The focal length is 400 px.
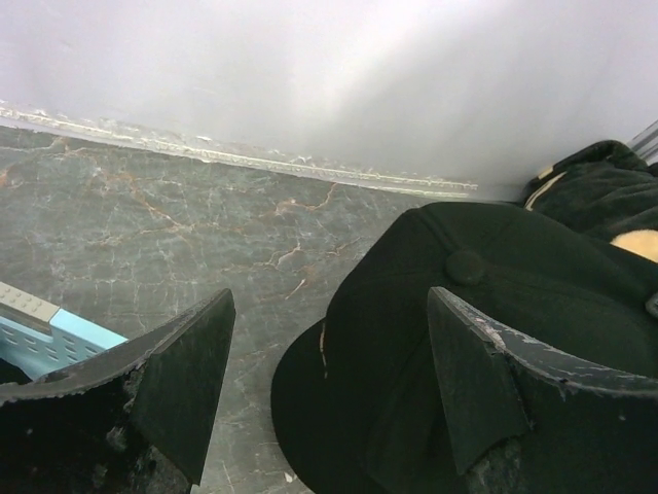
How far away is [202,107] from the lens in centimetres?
40.6

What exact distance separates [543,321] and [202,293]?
0.980ft

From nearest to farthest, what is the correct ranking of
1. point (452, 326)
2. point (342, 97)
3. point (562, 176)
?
point (452, 326) < point (342, 97) < point (562, 176)

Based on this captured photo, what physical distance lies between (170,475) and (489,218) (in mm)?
170

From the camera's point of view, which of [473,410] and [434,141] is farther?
[434,141]

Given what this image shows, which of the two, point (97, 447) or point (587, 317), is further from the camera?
point (587, 317)

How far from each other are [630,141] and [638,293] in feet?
1.834

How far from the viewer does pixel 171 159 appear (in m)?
0.442

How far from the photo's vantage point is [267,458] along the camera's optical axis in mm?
323

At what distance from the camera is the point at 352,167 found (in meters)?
0.522

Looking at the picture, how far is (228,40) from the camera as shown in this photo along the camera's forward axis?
0.354 meters

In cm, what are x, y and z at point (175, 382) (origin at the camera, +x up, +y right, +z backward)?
(-3.2, -3.7, -9.3)

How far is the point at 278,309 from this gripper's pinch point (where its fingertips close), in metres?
0.258

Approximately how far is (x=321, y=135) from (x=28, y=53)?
0.917ft

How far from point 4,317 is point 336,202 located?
0.348m

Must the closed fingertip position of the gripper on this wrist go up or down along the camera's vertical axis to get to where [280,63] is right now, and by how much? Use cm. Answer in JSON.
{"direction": "up", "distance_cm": 19.3}

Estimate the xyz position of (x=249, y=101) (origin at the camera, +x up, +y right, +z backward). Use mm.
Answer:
(148, -88, -408)

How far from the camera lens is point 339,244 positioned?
47.4 cm

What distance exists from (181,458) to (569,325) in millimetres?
148

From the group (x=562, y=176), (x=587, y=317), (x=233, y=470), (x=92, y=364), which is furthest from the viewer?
(x=562, y=176)

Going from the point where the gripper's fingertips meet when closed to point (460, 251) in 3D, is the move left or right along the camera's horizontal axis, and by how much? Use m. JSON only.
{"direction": "right", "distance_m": 0.058}

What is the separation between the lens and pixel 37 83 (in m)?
0.365

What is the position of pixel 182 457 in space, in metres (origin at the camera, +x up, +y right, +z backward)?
(-0.051, -0.037, -0.097)

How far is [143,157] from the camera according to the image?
428 mm

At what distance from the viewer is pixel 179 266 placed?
0.380 m

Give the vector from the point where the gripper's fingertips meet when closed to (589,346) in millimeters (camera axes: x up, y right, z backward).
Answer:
(-20, 103, -8)

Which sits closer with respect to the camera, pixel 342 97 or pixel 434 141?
pixel 342 97
